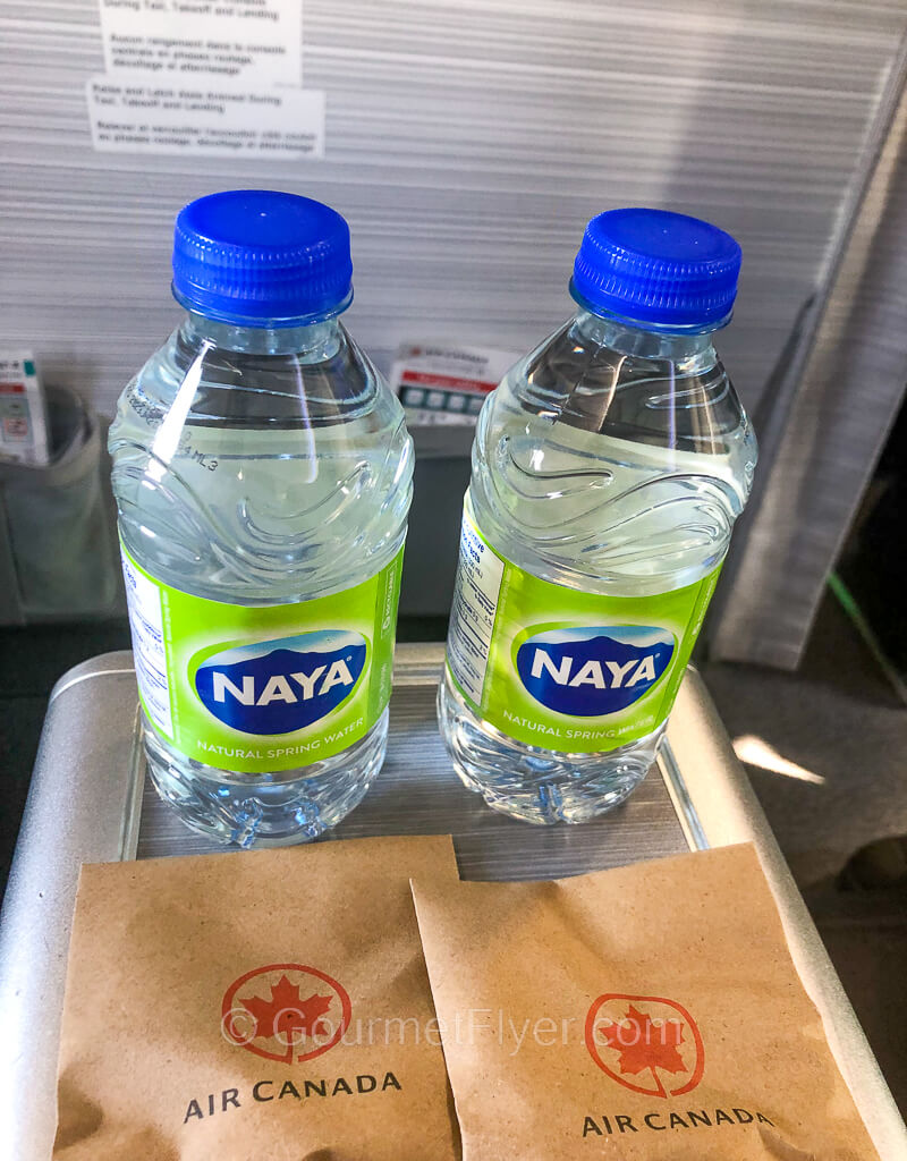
What's nearer the camera in this picture, the blue bottle cap located at <261, 259> or the bottle base located at <268, 793>?
the blue bottle cap
What is the true length of the bottle base located at <268, 793>, not its size in pixels? [mm]
50 mm
How wide is the plastic water bottle located at <264, 525>, so I know how far to open the claw? [mm]
60 mm
is the blue bottle cap located at <261, 259> thinner than 60 mm across
True or false?
true
distance from camera to the green bottle label located at <263, 671>? [mm]
302 mm
